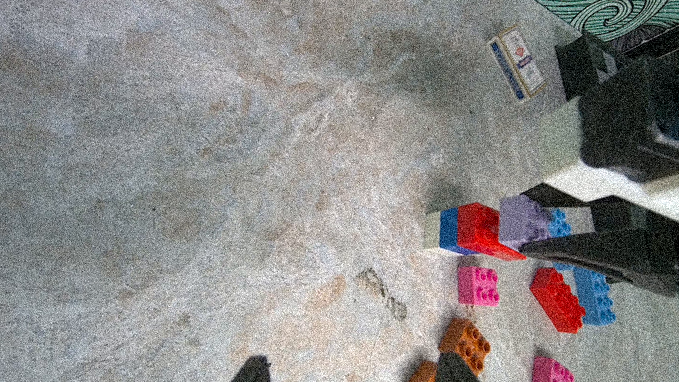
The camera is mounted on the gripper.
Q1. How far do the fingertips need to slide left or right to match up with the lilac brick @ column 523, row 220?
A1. Right by 0.126 metres

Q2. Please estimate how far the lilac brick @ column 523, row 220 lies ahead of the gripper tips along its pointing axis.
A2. ~0.135 metres

